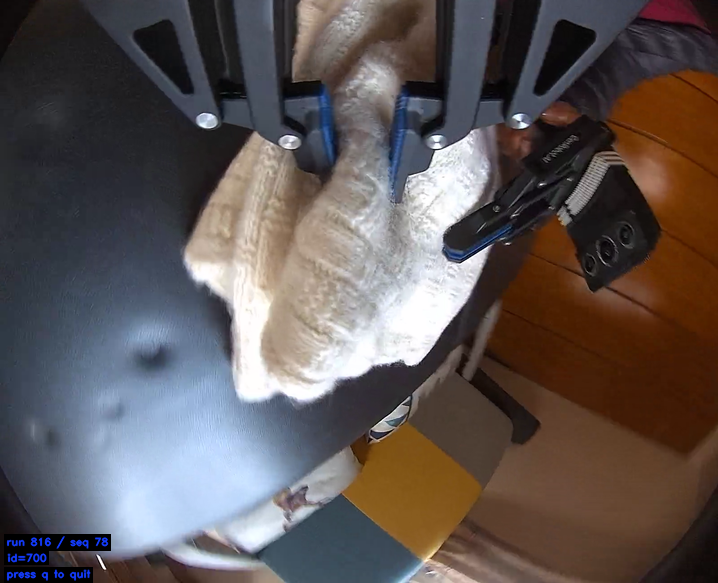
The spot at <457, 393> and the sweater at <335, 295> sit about 48 inches from each other.
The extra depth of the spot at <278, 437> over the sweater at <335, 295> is 5 inches.
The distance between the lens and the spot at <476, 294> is 19 inches.
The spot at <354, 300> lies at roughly 4 inches from the camera.
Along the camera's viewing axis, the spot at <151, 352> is 4 inches out.
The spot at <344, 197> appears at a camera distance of 4 inches.
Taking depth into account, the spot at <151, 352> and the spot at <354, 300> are 5 inches apart.
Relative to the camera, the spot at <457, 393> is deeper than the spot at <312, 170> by 39 inches.
